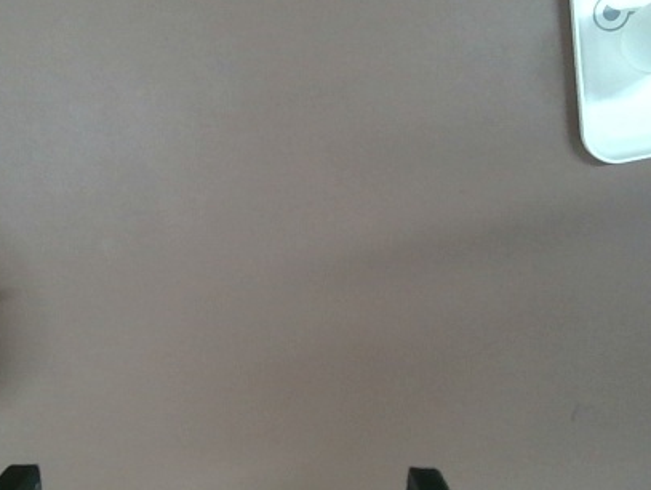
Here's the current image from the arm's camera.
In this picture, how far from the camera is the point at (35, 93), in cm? 54.6 cm
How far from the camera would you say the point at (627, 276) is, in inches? 24.7 in
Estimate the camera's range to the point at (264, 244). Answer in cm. 59.0 cm
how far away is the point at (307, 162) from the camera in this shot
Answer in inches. 22.8 in
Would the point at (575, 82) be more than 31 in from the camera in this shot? no
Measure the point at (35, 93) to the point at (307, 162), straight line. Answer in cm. 25.7 cm
